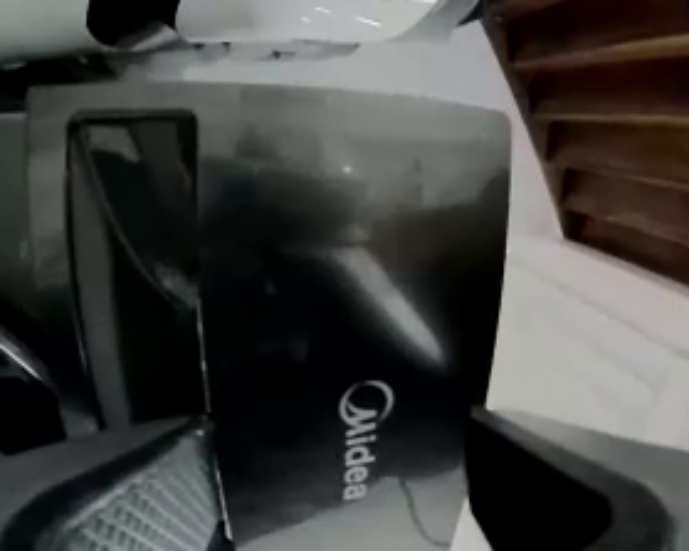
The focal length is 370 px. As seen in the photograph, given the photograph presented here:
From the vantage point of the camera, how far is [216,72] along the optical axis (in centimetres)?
132.6

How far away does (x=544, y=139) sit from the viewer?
1704mm

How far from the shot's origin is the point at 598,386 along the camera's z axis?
1.90 metres

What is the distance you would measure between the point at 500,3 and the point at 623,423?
221.5 cm

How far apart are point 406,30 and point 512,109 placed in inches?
59.96

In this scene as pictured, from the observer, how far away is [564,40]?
3.807 feet

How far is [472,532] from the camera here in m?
3.07

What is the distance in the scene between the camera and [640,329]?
1422 millimetres

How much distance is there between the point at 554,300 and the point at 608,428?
2.788 ft

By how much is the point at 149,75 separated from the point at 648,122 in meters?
1.96

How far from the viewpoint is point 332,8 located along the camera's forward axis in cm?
36.5

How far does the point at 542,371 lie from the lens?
7.787 feet

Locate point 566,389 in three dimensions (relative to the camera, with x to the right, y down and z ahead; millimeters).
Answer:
(1407, 748, 2146)

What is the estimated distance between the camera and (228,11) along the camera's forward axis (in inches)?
13.43

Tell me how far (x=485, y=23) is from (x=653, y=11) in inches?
31.59

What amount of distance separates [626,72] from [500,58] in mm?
612

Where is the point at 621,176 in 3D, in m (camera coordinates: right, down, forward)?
(1.190, -0.400, 1.343)

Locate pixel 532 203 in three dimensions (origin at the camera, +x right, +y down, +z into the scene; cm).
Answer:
(104.2, -38.3, 190.5)
